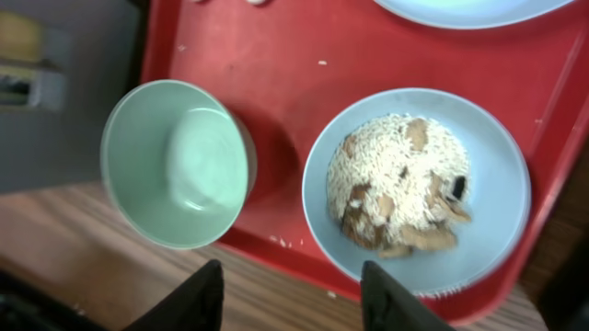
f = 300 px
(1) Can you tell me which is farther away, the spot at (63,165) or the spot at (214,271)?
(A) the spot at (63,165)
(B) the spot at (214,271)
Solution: A
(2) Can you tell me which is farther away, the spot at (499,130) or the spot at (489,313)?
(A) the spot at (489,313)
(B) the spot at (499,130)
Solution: A
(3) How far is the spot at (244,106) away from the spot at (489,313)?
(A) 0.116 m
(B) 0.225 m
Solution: B
